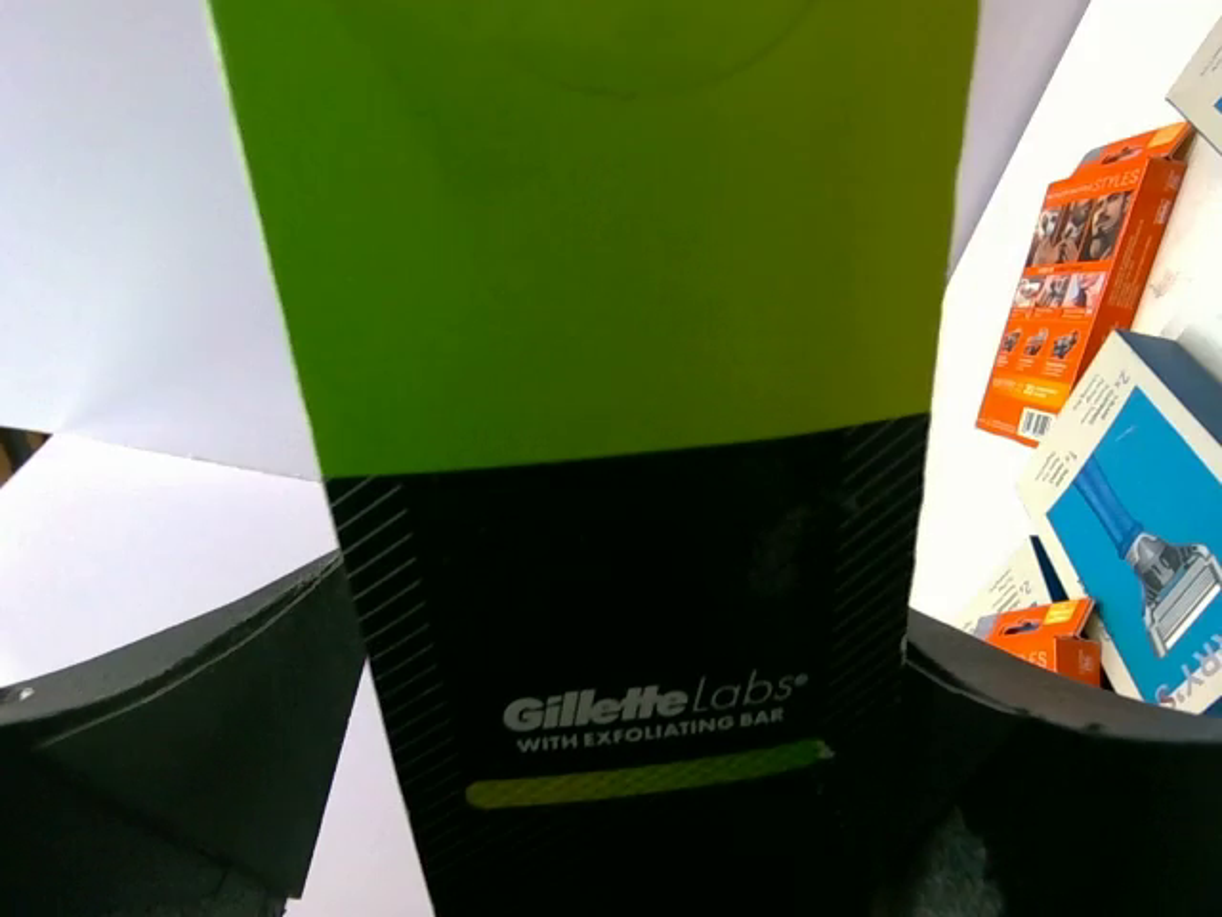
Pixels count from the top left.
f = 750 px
Input: Which sits in front relative to the camera, the orange pack at (x=1100, y=224) or the box at (x=1121, y=486)?
Output: The box is nearer.
Input: What length does the orange pack at (x=1100, y=224) have? Roughly is fine.
Output: Roughly 195 mm at its longest.
